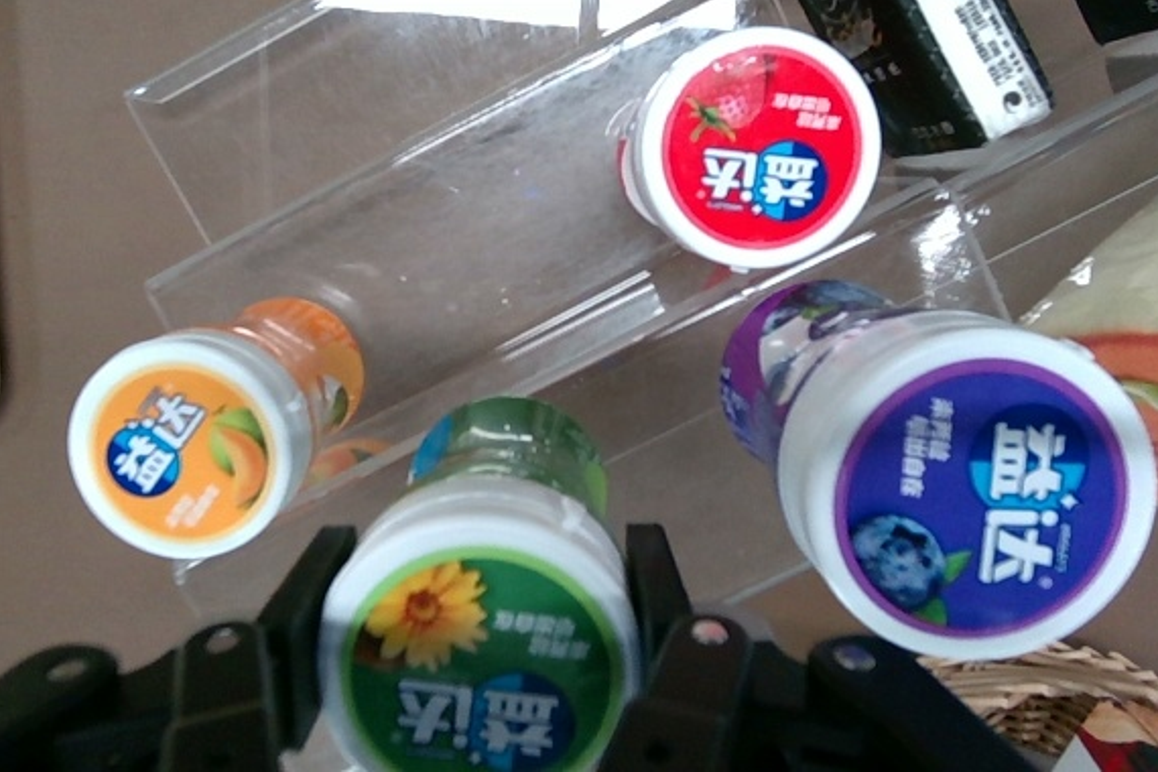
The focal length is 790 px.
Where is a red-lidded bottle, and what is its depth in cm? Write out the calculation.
Position in the image: (750, 147)
Opposite edges: (677, 241), (838, 53)
Size in the image = sqrt((838 - 677)^2 + (241 - 53)^2) = 248 px
True size: about 5.5 cm
Depth = focal length * true size / size in the image = 790 * 5.5 / 248 = 17.5 cm
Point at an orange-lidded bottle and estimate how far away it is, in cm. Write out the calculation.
Position in the image: (194, 441)
Opposite edges: (188, 330), (258, 532)
Size in the image = sqrt((258 - 188)^2 + (532 - 330)^2) = 214 px
True size: about 5.2 cm
Depth = focal length * true size / size in the image = 790 * 5.2 / 214 = 19.2 cm
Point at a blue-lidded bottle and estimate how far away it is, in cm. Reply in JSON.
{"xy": [963, 480], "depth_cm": 12.0}
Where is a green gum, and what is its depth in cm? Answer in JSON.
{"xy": [476, 642], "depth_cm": 11.9}
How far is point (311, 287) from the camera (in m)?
0.352
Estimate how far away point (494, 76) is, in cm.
33.9
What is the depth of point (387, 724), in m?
0.120
